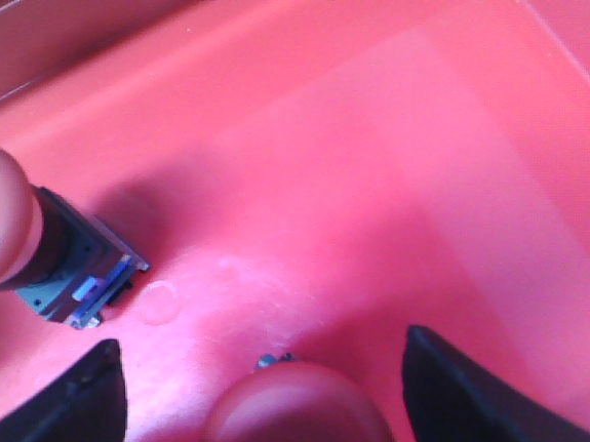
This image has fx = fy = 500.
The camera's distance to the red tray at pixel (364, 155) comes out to 179 millimeters.
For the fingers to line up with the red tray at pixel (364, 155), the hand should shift 34 millimeters to the right.
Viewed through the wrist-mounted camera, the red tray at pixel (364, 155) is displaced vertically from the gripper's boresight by 34 millimeters up.
